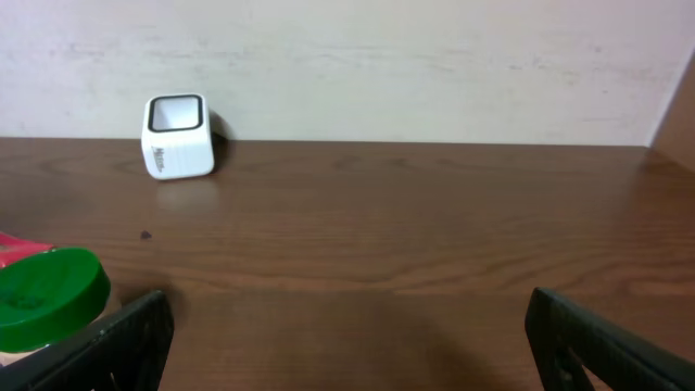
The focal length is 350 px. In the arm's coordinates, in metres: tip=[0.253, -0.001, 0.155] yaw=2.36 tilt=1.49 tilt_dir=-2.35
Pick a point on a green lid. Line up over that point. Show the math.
Green lid: pixel (57, 284)
Spot straight below the gripper: below the image
Error right in the image ≈ -0.174 m
Error up in the image ≈ 0.090 m
Image right, in the arm's axes = (cos(yaw), sin(yaw)) = (cos(2.36), sin(2.36)) = (-0.710, 0.704)
Image up, in the arm's axes = (-sin(yaw), cos(yaw)) = (-0.704, -0.710)
Move = error right × image right + error up × image up = -0.174 × (-0.710, 0.704) + 0.090 × (-0.704, -0.710) = (0.060, -0.186) m
Goal = tip + move = (0.253, -0.001) + (0.060, -0.186) = (0.313, -0.187) m
Length of the move = √(0.060² + (-0.186)²) = 0.195 m
Already lined up (within 0.02 m)? 0.195 ≥ 0.02, so no
